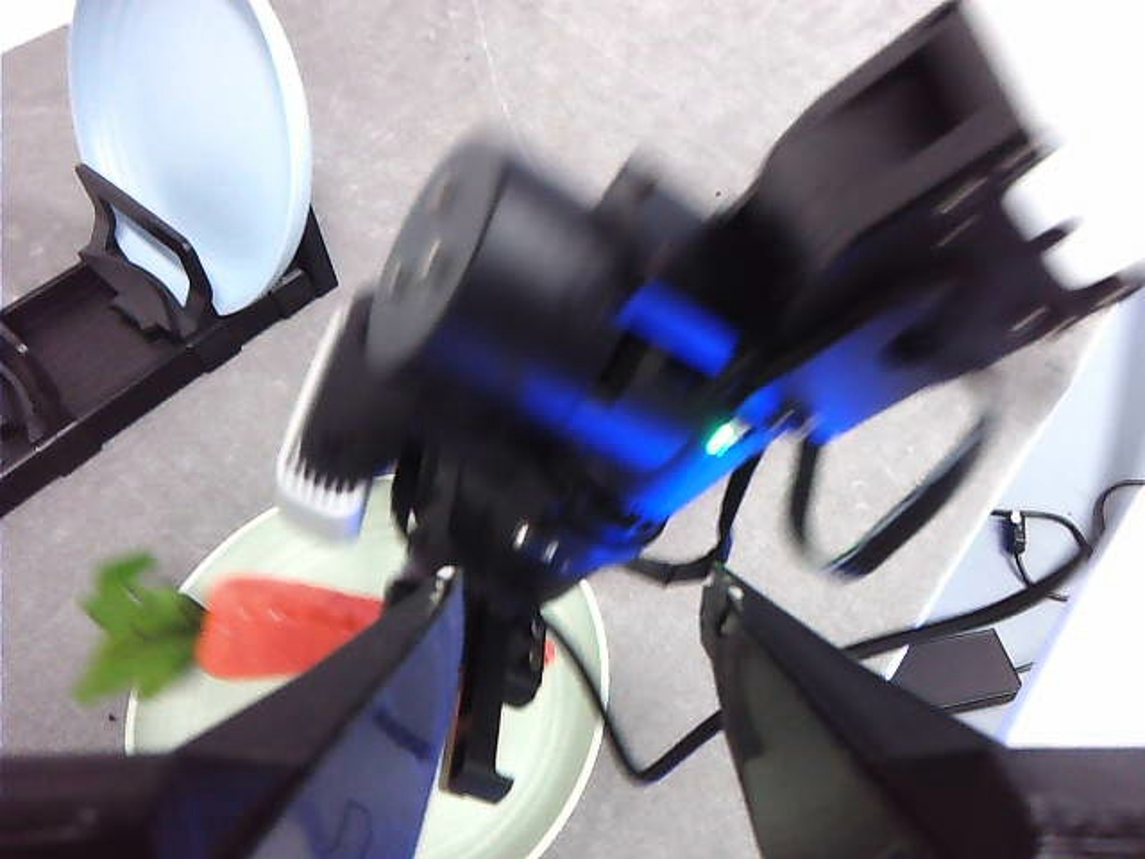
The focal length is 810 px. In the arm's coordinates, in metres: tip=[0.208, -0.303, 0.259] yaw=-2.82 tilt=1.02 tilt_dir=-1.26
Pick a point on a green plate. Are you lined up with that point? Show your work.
Green plate: pixel (576, 689)
Where the gripper would land if it went straight down: below the picture
Error right in the picture ≈ -0.003 m
Error up in the picture ≈ 0.071 m
Picture right, in the arm's axes = (cos(yaw), sin(yaw)) = (cos(-2.82), sin(-2.82)) = (-0.949, -0.316)
Picture up, in the arm's axes = (-sin(yaw), cos(yaw)) = (0.316, -0.949)
Move = error right × picture right + error up × picture up = -0.003 × (-0.949, -0.316) + 0.071 × (0.316, -0.949) = (0.025, -0.066) m
Target = tip + move = (0.208, -0.303) + (0.025, -0.066) = (0.233, -0.369) m
Distance to move = √(0.025² + (-0.066)²) = 0.071 m
Lined up (within 0.02 m)? 0.071 ≥ 0.02, so no
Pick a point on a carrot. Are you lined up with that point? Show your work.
Carrot: pixel (287, 629)
Where the gripper would land if it went straight down: below the picture
Error right in the picture ≈ -0.131 m
Error up in the picture ≈ 0.093 m
Picture right, in the arm's axes = (cos(yaw), sin(yaw)) = (cos(-2.82), sin(-2.82)) = (-0.949, -0.316)
Picture up, in the arm's axes = (-sin(yaw), cos(yaw)) = (0.316, -0.949)
Move = error right × picture right + error up × picture up = -0.131 × (-0.949, -0.316) + 0.093 × (0.316, -0.949) = (0.154, -0.047) m
Target = tip + move = (0.208, -0.303) + (0.154, -0.047) = (0.362, -0.350) m
Distance to move = √(0.154² + (-0.047)²) = 0.161 m
Lined up (within 0.02 m)? 0.161 ≥ 0.02, so no
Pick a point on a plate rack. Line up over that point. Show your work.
Plate rack: pixel (108, 342)
Where the gripper would land if it went straight down: below the picture
Error right in the picture ≈ -0.275 m
Error up in the picture ≈ 0.275 m
Picture right, in the arm's axes = (cos(yaw), sin(yaw)) = (cos(-2.82), sin(-2.82)) = (-0.949, -0.316)
Picture up, in the arm's axes = (-sin(yaw), cos(yaw)) = (0.316, -0.949)
Move = error right × picture right + error up × picture up = -0.275 × (-0.949, -0.316) + 0.275 × (0.316, -0.949) = (0.348, -0.174) m
Target = tip + move = (0.208, -0.303) + (0.348, -0.174) = (0.556, -0.477) m
Distance to move = √(0.348² + (-0.174)²) = 0.389 m
Lined up already (within 0.02 m)? 0.389 ≥ 0.02, so no
